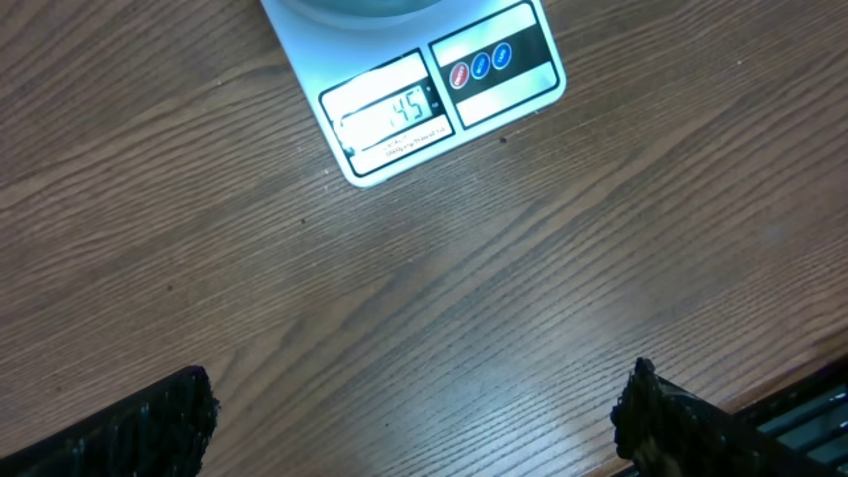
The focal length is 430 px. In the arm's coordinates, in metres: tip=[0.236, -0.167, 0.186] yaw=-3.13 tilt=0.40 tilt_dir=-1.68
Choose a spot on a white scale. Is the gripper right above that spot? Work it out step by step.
White scale: at (419, 81)
Spot straight below the gripper: (408, 272)
Gap right in the picture: about 0.005 m
Gap up in the picture: about 0.120 m
Picture right, in the arm's axes = (cos(yaw), sin(yaw)) = (cos(-3.13), sin(-3.13)) = (-1.000, -0.012)
Picture up, in the arm's axes = (-sin(yaw), cos(yaw)) = (0.012, -1.000)
Move = gap right * picture right + gap up * picture up = 0.005 * (-1.000, -0.012) + 0.120 * (0.012, -1.000) = (-0.004, -0.120) m
Target = tip + move = (0.236, -0.167) + (-0.004, -0.120) = (0.232, -0.287) m
Distance to move = sqrt((-0.004)^2 + (-0.120)^2) = 0.120 m
Lined up (within 0.02 m)? 0.120 >= 0.02, so no
